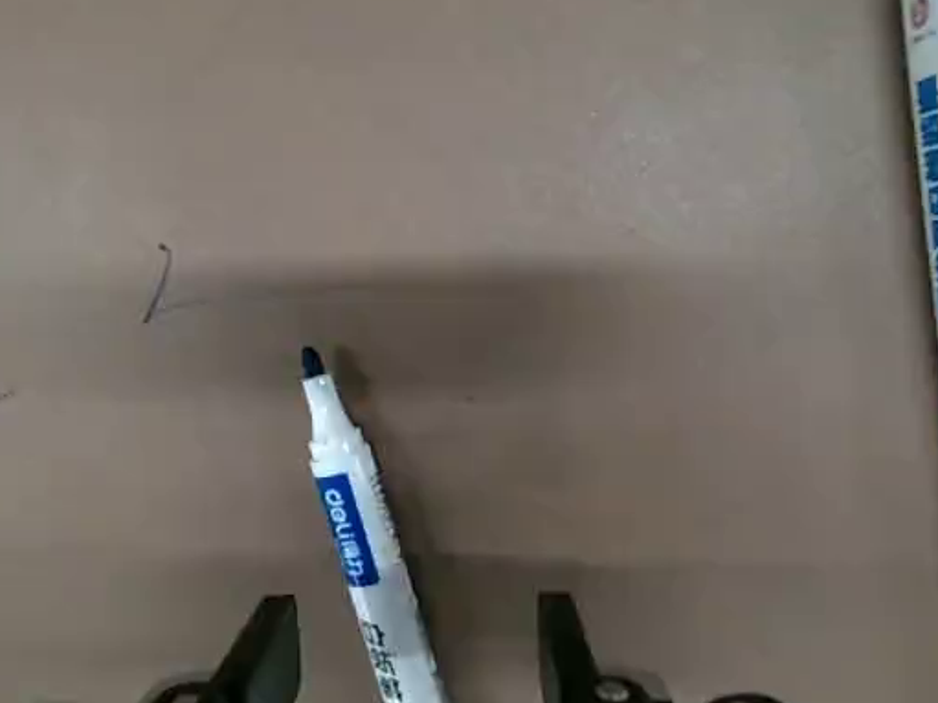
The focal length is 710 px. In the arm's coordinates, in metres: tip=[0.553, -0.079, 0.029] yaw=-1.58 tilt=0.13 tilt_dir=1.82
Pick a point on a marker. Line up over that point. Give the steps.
Marker: pixel (382, 597)
Where the gripper would land: (440, 570)
Error right in the picture ~ -0.012 m
Error up in the picture ~ -0.002 m
Picture right, in the arm's axes = (cos(yaw), sin(yaw)) = (cos(-1.58), sin(-1.58)) = (-0.009, -1.000)
Picture up, in the arm's axes = (-sin(yaw), cos(yaw)) = (1.000, -0.009)
Move = error right * picture right + error up * picture up = -0.012 * (-0.009, -1.000) + (-0.002) * (1.000, -0.009) = (-0.002, 0.012) m
Goal = tip + move = (0.553, -0.079) + (-0.002, 0.012) = (0.551, -0.067) m
Distance to move = sqrt((-0.002)**2 + 0.012**2) = 0.012 m
Lined up before moving (within 0.02 m)? 0.012 < 0.02, so yes
